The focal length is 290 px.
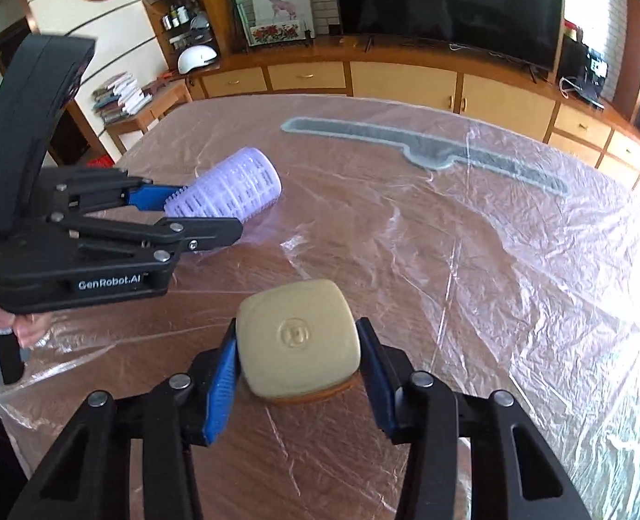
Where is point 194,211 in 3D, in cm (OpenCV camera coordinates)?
(-7.2, -2.8, 15.2)

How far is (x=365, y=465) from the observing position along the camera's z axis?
0.100 m

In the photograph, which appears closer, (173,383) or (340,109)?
(173,383)

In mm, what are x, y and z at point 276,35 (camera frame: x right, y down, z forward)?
(-236, -1331, 1292)

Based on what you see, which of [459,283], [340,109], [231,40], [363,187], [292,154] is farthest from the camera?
[231,40]

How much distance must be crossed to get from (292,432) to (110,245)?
11.4 centimetres

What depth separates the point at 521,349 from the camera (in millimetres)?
117

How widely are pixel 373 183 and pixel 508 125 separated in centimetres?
152.7

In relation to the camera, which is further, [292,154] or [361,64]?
[361,64]

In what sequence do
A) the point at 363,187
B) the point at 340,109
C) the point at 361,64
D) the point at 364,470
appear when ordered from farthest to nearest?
1. the point at 361,64
2. the point at 340,109
3. the point at 363,187
4. the point at 364,470

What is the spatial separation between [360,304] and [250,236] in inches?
3.23

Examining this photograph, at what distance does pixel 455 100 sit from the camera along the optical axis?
1.166 meters

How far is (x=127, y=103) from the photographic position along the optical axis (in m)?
1.143

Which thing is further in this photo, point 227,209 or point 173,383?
point 227,209

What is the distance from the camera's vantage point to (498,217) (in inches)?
6.46

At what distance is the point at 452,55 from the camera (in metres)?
1.090

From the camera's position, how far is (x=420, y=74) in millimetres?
1121

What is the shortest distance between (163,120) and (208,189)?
0.876 ft

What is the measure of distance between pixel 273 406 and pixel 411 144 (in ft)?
0.695

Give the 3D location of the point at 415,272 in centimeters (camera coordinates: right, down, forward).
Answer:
(5.2, 0.7, 15.0)

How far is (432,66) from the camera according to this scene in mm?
1065

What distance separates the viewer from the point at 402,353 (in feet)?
0.302

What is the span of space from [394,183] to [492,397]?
15.4 centimetres
